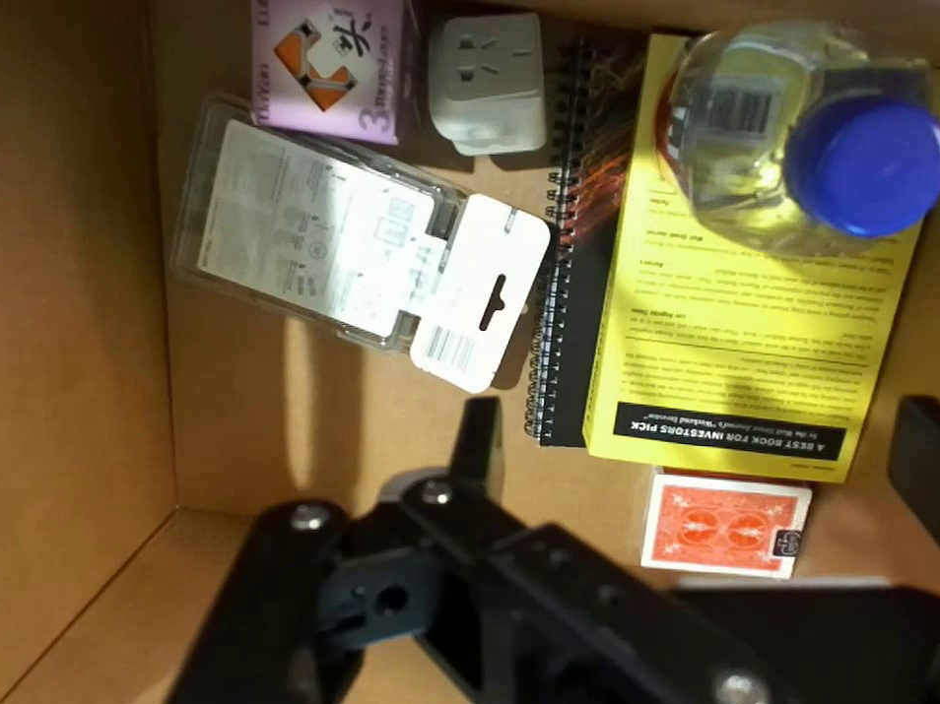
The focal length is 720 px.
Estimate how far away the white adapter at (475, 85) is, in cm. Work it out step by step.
Actual span ~ 5.0 cm
Endpoints: (428, 89), (544, 81)
Span in the image = sqrt((544 - 428)**2 + (89 - 81)**2) = 116 px
Depth = focal length * actual span / span in the image = 720 * 5.0 / 116 = 31.0 cm
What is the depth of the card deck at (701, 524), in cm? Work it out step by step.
Actual span ~ 9.4 cm
Endpoints: (646, 519), (803, 534)
Span in the image = sqrt((803 - 646)**2 + (534 - 519)**2) = 158 px
Depth = focal length * actual span / span in the image = 720 * 9.4 / 158 = 42.8 cm
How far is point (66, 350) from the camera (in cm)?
32.3
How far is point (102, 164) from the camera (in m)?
0.331
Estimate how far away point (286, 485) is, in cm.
44.3
